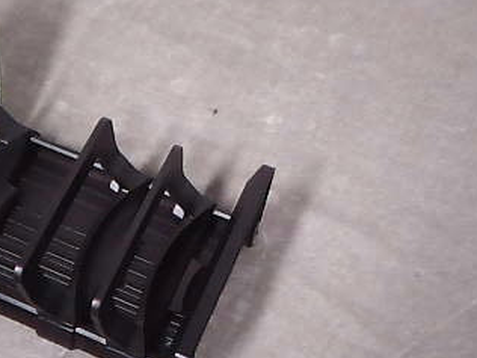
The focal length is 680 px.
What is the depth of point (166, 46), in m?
0.487
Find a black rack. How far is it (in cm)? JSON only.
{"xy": [95, 253], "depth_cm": 37.6}
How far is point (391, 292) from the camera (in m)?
0.410
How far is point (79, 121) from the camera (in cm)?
46.0
